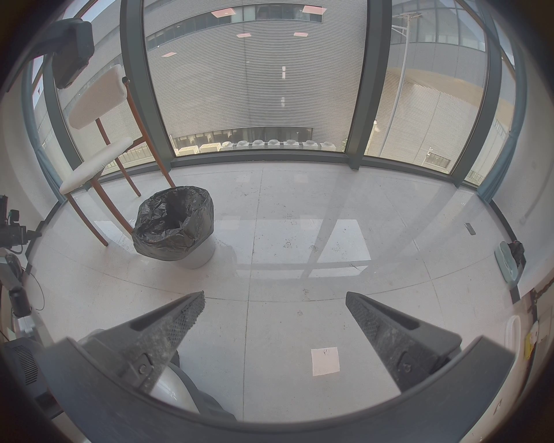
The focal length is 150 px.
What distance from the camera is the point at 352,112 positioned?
2.735 feet

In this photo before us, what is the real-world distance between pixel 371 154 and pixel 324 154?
43.6 centimetres

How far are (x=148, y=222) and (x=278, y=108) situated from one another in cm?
99.0

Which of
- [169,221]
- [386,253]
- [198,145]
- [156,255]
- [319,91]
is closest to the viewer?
[156,255]

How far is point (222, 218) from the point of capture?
0.703m

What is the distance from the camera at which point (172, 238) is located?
1.142 feet

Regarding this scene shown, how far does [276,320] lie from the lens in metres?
0.427

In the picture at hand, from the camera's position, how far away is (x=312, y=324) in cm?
41.5

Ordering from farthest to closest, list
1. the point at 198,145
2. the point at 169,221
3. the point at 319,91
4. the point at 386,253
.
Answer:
the point at 198,145 → the point at 319,91 → the point at 386,253 → the point at 169,221

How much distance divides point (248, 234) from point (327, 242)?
0.344m

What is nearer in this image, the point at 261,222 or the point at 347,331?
the point at 347,331

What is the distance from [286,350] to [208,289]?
335mm

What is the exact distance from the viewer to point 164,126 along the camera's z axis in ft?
2.779

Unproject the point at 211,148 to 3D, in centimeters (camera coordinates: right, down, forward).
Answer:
(-52.8, -59.7, 105.2)

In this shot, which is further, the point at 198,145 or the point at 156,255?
the point at 198,145

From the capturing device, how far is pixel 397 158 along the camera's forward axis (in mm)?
1041

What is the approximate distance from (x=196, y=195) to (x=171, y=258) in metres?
0.209

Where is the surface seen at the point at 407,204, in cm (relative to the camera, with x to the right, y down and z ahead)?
(86.2, -12.9, 78.4)

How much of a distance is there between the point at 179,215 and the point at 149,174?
993 millimetres

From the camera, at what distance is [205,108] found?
809 millimetres

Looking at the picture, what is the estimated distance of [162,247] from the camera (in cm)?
34.2

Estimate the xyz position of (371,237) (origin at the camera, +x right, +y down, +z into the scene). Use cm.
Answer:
(44.0, 6.6, 62.7)

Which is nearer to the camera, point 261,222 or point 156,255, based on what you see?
point 156,255
